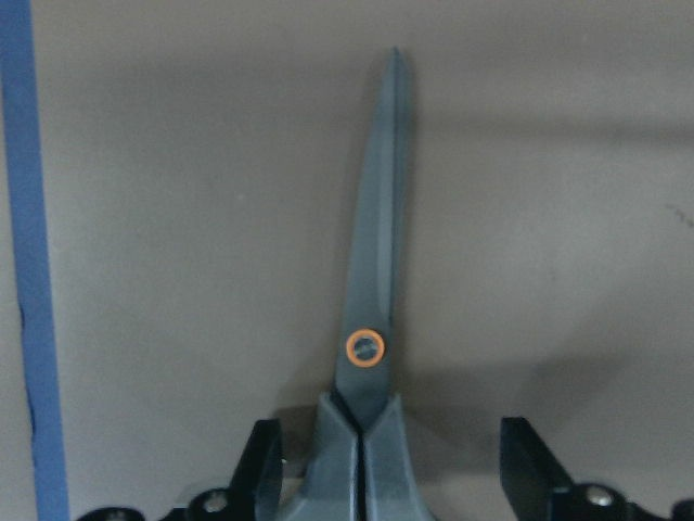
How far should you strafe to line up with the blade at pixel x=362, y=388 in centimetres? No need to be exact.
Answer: left by 1 centimeter
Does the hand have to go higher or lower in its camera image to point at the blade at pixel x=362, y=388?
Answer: up
